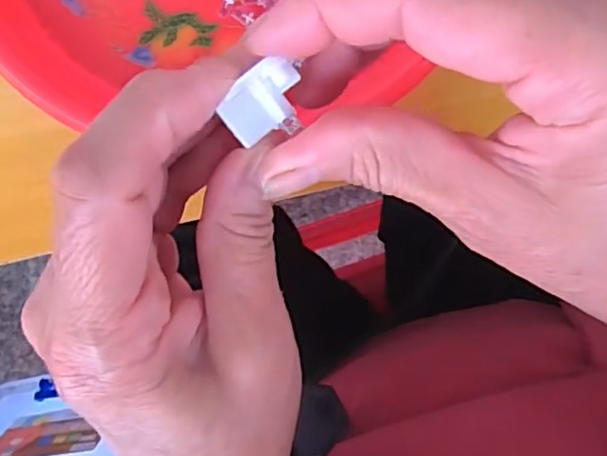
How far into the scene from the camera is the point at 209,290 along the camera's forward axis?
0.166 metres

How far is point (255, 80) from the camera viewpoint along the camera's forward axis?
147 mm

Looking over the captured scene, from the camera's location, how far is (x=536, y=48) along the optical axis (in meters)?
0.108

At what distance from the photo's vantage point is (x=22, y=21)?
263mm

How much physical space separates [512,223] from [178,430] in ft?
0.303

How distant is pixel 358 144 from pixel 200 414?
0.075 metres

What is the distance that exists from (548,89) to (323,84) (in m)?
0.067

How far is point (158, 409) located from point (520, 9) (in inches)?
4.67

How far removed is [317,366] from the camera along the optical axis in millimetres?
356

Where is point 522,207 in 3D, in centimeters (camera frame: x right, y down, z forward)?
(4.7, -0.5, 13.3)

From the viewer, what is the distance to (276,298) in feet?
0.553

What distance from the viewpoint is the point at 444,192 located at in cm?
14.0

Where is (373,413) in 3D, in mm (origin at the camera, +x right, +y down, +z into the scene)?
(33, 87, 311)

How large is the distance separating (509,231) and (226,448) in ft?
0.286

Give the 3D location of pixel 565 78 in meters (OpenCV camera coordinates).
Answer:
(0.047, -0.027, 0.107)

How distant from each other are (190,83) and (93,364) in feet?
0.217

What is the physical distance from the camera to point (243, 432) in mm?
163

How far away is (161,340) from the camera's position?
0.495ft
